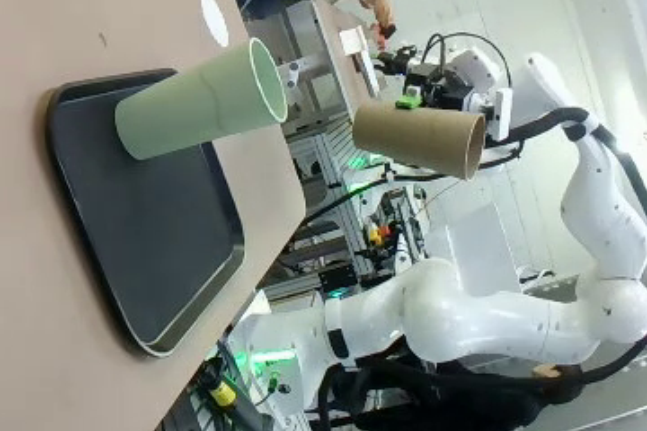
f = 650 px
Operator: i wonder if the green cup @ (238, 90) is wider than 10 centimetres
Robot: No
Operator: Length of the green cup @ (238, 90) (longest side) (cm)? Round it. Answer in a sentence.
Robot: Along its longest axis, the green cup @ (238, 90) measures 17 centimetres.
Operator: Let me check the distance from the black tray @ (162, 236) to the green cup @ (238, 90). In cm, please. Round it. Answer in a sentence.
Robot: Measured point to point, the black tray @ (162, 236) and the green cup @ (238, 90) are 18 centimetres apart.
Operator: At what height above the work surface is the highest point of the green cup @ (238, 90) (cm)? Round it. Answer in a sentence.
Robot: The top of the green cup @ (238, 90) is 16 centimetres above the work surface.
